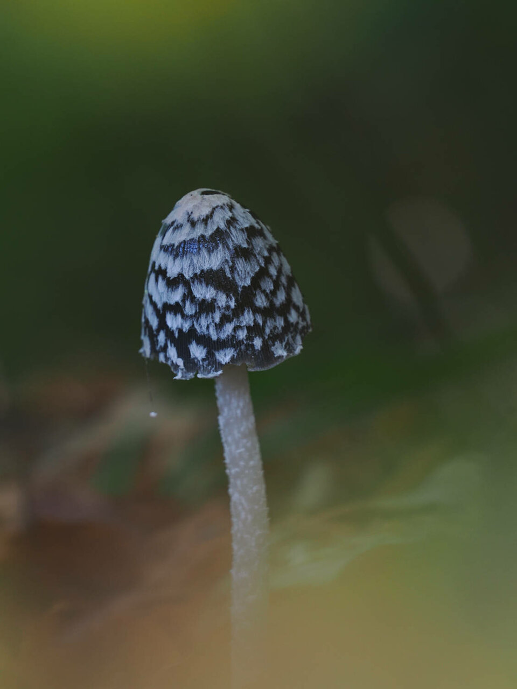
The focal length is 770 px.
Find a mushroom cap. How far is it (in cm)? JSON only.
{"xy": [219, 290], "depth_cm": 21.9}
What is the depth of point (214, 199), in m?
0.225
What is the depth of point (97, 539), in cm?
28.9
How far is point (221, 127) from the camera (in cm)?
29.4
